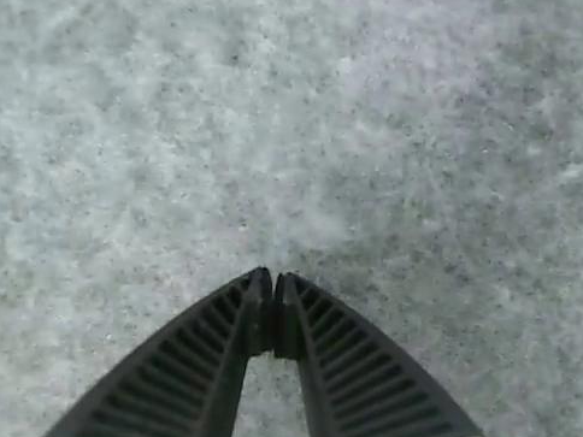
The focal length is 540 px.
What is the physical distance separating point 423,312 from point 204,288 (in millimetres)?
55

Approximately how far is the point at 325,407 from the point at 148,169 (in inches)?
3.05

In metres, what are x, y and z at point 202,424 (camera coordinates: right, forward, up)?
(-0.014, 0.087, -0.032)

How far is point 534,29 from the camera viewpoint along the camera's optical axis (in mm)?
139

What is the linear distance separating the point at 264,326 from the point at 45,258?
0.059m

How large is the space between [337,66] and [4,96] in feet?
0.280

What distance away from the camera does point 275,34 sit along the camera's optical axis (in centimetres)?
14.0

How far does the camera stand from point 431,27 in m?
0.140

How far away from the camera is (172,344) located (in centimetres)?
10.3

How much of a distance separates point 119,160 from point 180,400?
0.229 ft

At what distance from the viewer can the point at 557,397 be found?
134 millimetres

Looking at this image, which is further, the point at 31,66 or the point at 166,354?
the point at 31,66

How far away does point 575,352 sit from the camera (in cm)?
13.4

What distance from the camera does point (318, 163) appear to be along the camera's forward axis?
0.454 feet

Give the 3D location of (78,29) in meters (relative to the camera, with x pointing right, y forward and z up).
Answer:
(-0.055, 0.142, 0.049)

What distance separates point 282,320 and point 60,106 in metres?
0.079

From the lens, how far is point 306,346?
107 mm

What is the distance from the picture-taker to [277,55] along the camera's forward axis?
140 millimetres

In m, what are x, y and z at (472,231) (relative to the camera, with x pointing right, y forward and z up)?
(0.046, 0.137, -0.003)

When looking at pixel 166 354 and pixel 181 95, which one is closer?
pixel 166 354

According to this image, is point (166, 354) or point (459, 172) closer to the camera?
point (166, 354)
